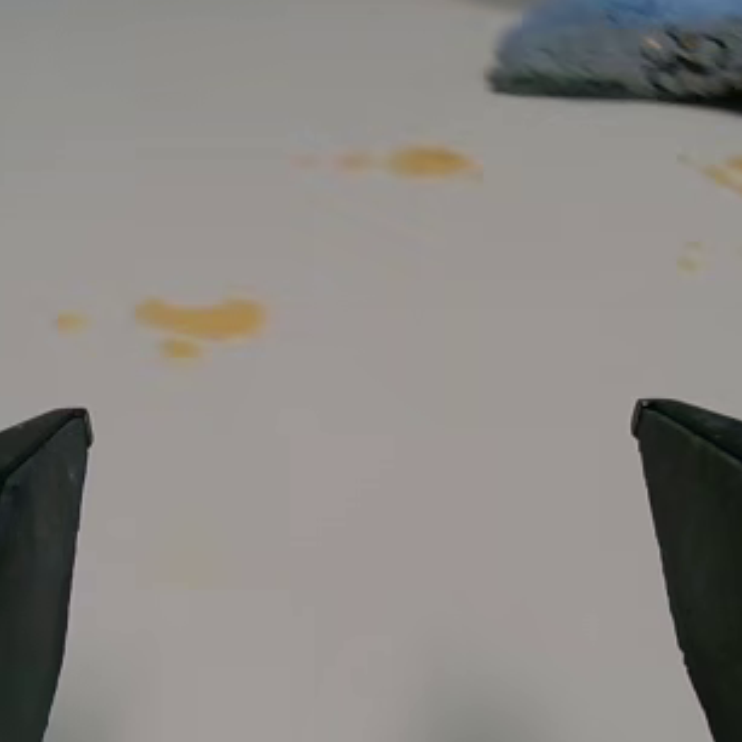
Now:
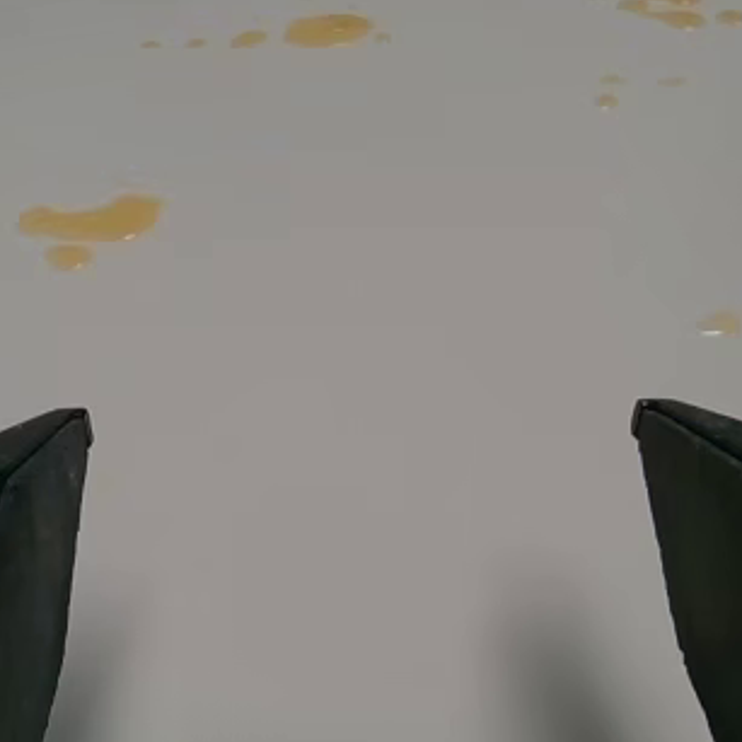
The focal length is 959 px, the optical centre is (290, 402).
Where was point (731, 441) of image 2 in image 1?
on the gripper
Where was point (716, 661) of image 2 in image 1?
on the gripper
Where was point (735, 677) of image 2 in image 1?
on the gripper
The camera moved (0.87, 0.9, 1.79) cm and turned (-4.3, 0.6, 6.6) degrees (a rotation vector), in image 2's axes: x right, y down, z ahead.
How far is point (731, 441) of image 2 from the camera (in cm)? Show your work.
In image 1: it moves with the camera, so can't triangulate
Depth ≈ 10.6 cm
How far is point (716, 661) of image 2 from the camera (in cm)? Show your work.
In image 1: it moves with the camera, so can't triangulate
Depth ≈ 10.3 cm
